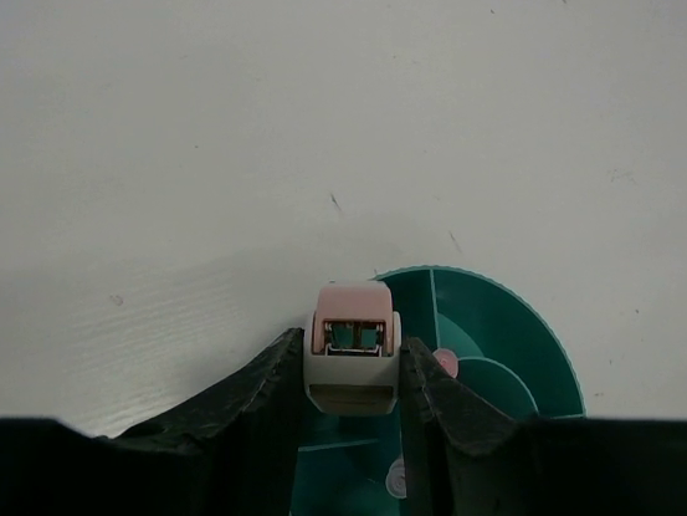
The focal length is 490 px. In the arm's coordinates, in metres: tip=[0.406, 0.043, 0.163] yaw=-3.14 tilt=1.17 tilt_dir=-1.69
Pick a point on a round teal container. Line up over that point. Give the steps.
Round teal container: at (331, 499)
Spot straight below the gripper: (351, 346)
Offset right in the picture ≈ 0.021 m (as if seen from straight overhead; perspective puts the point's pixel left of the landing spot)
Offset up in the picture ≈ -0.060 m
Picture right, in the arm's axes = (cos(yaw), sin(yaw)) = (cos(-3.14), sin(-3.14)) = (-1.000, -0.002)
Picture up, in the arm's axes = (-sin(yaw), cos(yaw)) = (0.002, -1.000)
Move = offset right · picture right + offset up · picture up = 0.021 · (-1.000, -0.002) + (-0.060) · (0.002, -1.000) = (-0.021, 0.060) m
Goal = tip + move = (0.406, 0.043) + (-0.021, 0.060) = (0.385, 0.103) m
Distance to move = √((-0.021)² + 0.060²) = 0.064 m
Lined up before the move (within 0.02 m)? 0.064 ≥ 0.02, so no
